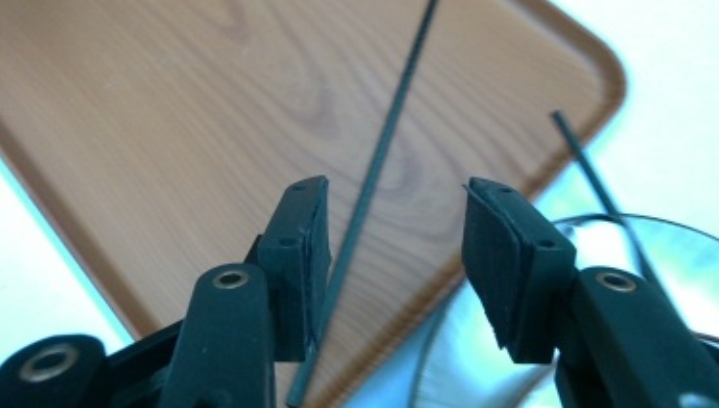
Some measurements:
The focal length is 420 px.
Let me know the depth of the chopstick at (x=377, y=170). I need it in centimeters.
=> 19.9 centimeters
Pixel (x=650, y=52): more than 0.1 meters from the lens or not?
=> yes
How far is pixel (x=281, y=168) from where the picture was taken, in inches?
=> 7.7 inches
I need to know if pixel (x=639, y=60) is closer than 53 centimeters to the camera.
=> yes
